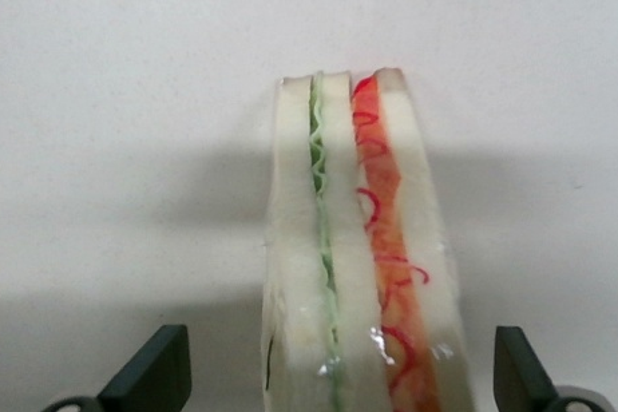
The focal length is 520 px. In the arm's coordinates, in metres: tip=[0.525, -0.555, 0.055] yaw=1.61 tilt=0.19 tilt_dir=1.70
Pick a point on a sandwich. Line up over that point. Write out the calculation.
Sandwich: at (341, 281)
Where the gripper would land: (346, 333)
Offset right in the picture ≈ -0.003 m
Offset up in the picture ≈ 0.023 m
Picture right, in the arm's axes = (cos(yaw), sin(yaw)) = (cos(1.61), sin(1.61)) = (-0.039, 0.999)
Picture up, in the arm's axes = (-sin(yaw), cos(yaw)) = (-0.999, -0.039)
Move = offset right * picture right + offset up * picture up = -0.003 * (-0.039, 0.999) + 0.023 * (-0.999, -0.039) = (-0.023, -0.004) m
Goal = tip + move = (0.525, -0.555) + (-0.023, -0.004) = (0.502, -0.559) m
Distance to move = sqrt((-0.023)^2 + (-0.004)^2) = 0.023 m
Lined up before the move (within 0.02 m)? 0.023 >= 0.02, so no
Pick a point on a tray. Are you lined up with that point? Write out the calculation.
Tray: at (102, 40)
Where the gripper would land: (346, 333)
Offset right in the picture ≈ -0.079 m
Offset up in the picture ≈ 0.095 m
Picture right, in the arm's axes = (cos(yaw), sin(yaw)) = (cos(1.61), sin(1.61)) = (-0.039, 0.999)
Picture up, in the arm's axes = (-sin(yaw), cos(yaw)) = (-0.999, -0.039)
Move = offset right * picture right + offset up * picture up = -0.079 * (-0.039, 0.999) + 0.095 * (-0.999, -0.039) = (-0.092, -0.083) m
Goal = tip + move = (0.525, -0.555) + (-0.092, -0.083) = (0.433, -0.638) m
Distance to move = sqrt((-0.092)^2 + (-0.083)^2) = 0.124 m
Lined up (within 0.02 m)? 0.124 >= 0.02, so no
